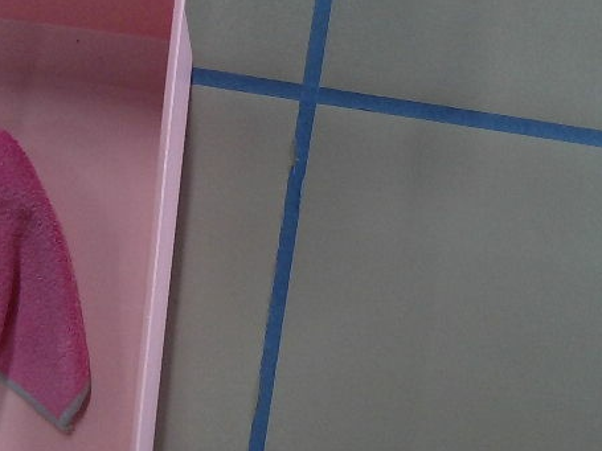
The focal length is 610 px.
Seen from the camera, the point at (x=262, y=372) lies at a depth of 385 millimetres.
The camera is separated from the point at (x=158, y=135) by 378 millimetres.
The estimated depth of the point at (x=549, y=443) from the camera is 395 millimetres.
The point at (x=342, y=139) lies at roughly 386 millimetres from the camera.
